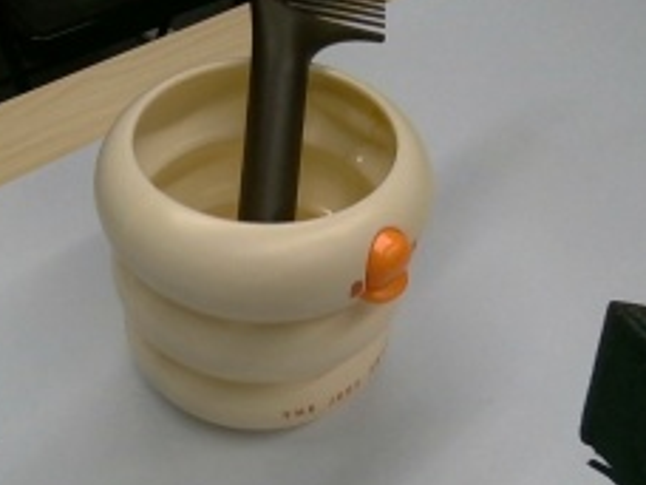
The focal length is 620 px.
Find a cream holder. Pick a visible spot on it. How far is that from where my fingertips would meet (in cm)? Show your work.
Where the fingertips would meet: pixel (295, 331), depth ≈ 11.2 cm
Cream holder: pixel (259, 299), depth ≈ 16.5 cm
Ahead = object depth - fingertip depth = 16.5 - 11.2 = 5.3 cm
Right of the fingertips ≈ -0.5 cm
Down from the fingertips ≈ -0.8 cm
Straight-line distance = √(ahead² + right² + down²) = √(5.3² + (-0.5)² + (-0.8)²) = 5.4 cm
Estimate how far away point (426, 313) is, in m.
0.262
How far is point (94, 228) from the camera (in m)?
0.294
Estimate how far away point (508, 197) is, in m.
0.306
